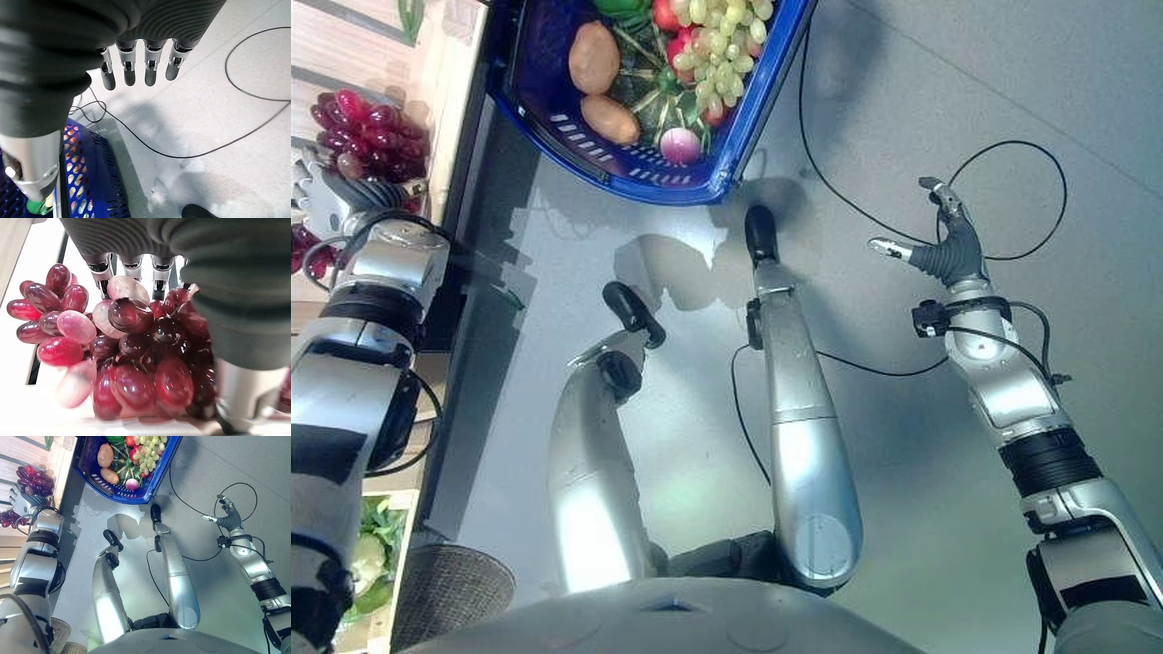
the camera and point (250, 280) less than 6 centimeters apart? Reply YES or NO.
YES

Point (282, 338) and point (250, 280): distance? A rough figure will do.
about 2 centimeters

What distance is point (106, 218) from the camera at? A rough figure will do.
about 7 centimeters

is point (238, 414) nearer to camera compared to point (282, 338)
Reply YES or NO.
NO

